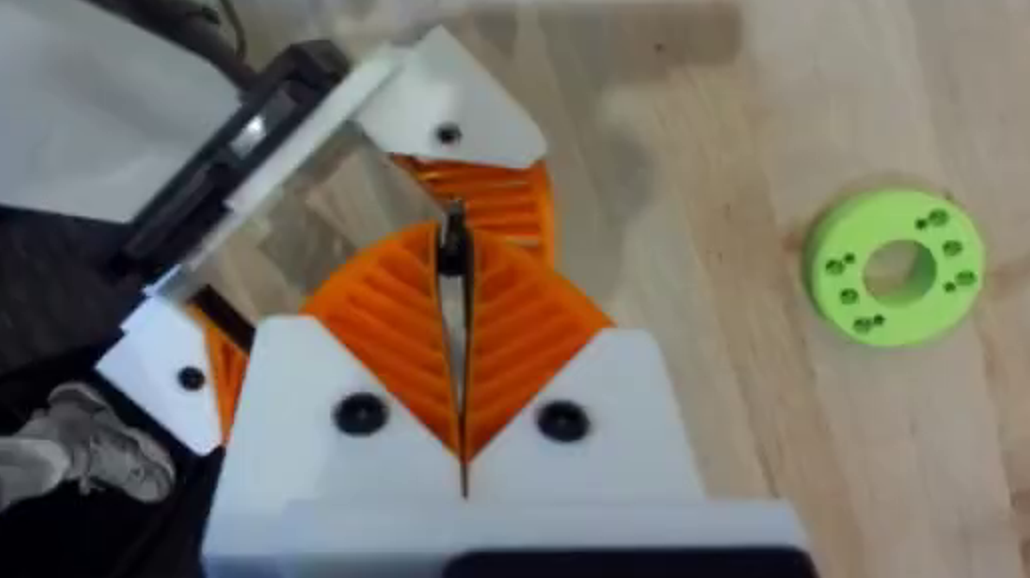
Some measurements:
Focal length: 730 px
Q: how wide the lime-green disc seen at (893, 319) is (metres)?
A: 0.09
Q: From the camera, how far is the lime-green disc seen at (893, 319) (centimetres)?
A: 40
